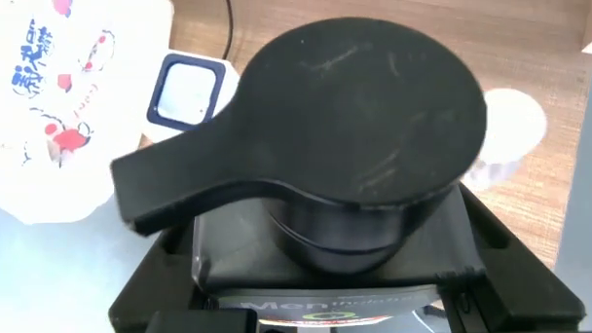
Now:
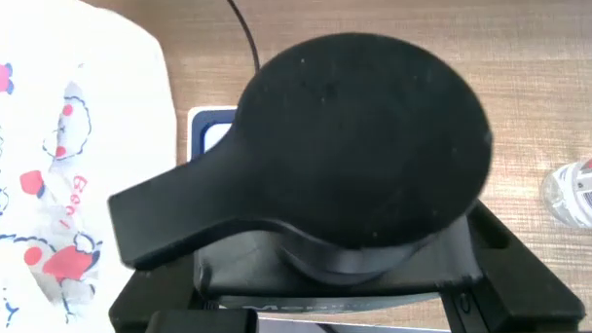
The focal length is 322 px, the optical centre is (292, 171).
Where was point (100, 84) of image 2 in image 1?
[128, 27]
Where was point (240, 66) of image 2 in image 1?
[223, 36]
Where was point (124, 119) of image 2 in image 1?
[135, 54]
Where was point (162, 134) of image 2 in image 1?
[153, 69]
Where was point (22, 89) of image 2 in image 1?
[76, 16]
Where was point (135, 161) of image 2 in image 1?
[131, 83]
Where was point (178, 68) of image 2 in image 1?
[182, 28]
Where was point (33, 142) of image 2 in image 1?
[73, 54]
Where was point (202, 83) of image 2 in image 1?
[195, 42]
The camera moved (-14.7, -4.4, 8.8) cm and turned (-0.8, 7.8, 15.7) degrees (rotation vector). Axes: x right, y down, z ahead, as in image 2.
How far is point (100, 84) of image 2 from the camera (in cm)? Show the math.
In image 1: (128, 27)
Lens distortion: small
Corrected for the turn = (128, 27) rotated by (0.8, -7.8, -15.7) degrees = (29, 69)
Disparity in x = 29 - 100 = -71 px
Pixels from centre = 29 - 292 = -263 px
Depth = (focal length * move right - pixels from centre * move ahead) / disparity = (322 * (-14.7) - (-263) * 8.8) / (-71) = (-4733.4 - (-2314.4)) / (-71) = -2419 / (-71) = 34.1 cm
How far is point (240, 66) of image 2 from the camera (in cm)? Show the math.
In image 1: (223, 36)
Lens distortion: small
Corrected for the turn = (223, 36) rotated by (0.8, -7.8, -15.7) degrees = (138, 55)
Disparity in x = 138 - 240 = -102 px
Pixels from centre = 138 - 292 = -154 px
Depth = (focal length * move right - pixels from centre * move ahead) / disparity = (322 * (-14.7) - (-154) * 8.8) / (-102) = (-4733.4 - (-1355.2)) / (-102) = -3378.2 / (-102) = 33.1 cm
